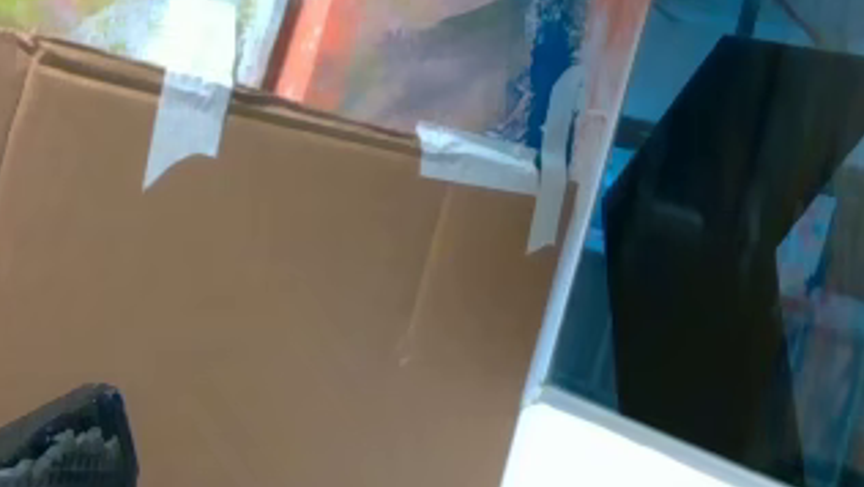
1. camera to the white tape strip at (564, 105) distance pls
92.6 centimeters
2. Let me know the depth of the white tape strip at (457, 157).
79.4 centimeters
